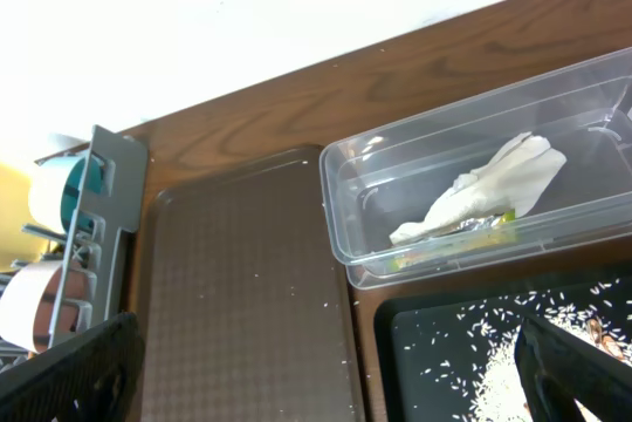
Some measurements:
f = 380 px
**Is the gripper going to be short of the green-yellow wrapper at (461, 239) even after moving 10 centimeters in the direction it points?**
Yes.

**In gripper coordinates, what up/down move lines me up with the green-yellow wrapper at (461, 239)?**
Down by 10.5 centimeters.

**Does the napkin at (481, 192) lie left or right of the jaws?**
Right.

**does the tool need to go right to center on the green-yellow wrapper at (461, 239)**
Yes.

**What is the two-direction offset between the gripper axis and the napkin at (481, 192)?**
Right by 15.9 centimeters, down by 7.5 centimeters.

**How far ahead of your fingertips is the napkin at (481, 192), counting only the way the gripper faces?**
Approx. 29.0 centimeters.

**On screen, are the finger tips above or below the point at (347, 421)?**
Above.

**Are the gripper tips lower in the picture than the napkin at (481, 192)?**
Yes.

